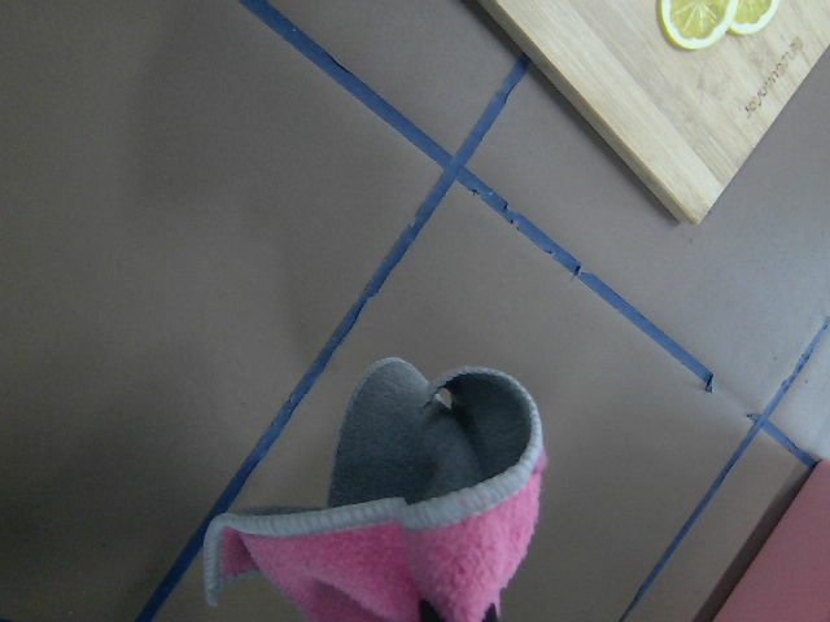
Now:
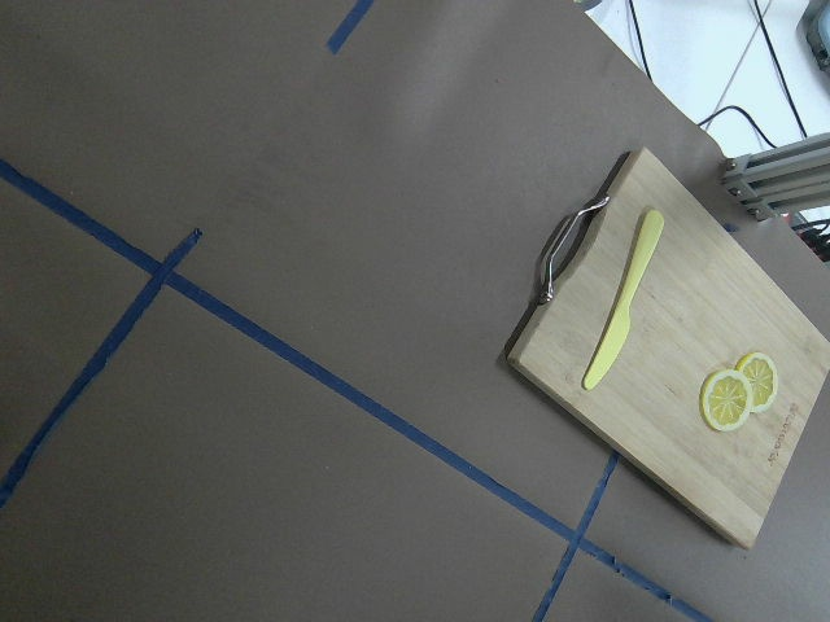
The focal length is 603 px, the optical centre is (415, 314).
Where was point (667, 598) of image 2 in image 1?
[575, 269]
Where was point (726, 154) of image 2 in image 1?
out of view
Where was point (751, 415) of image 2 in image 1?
[730, 35]
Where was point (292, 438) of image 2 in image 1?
out of view
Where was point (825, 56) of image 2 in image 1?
out of view
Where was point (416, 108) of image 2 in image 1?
out of view
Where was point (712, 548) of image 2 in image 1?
[648, 219]
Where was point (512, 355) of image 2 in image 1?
out of view
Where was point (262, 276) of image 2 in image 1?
out of view
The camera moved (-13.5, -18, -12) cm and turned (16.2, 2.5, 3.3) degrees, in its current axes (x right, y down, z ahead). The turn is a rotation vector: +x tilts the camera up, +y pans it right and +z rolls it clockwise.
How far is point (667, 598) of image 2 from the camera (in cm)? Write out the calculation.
In image 1: (575, 269)
Lens distortion: small
Corrected for the turn = (575, 269) rotated by (-16.2, -2.5, -3.3) degrees = (552, 432)
Shift in y = 432 − 598 = -166 px
Pixels from centre = 432 − 314 = 118 px
Depth = (focal length × move down − pixels from centre × move ahead) / shift = (603 × (-18) − 118 × (-12)) / (-166) = (-10854 − (-1416)) / (-166) = -9438 / (-166) = 56.9 cm
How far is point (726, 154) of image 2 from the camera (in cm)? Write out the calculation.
In image 1: out of view, so can't triangulate
Depth by eye ≈ 60.8 cm
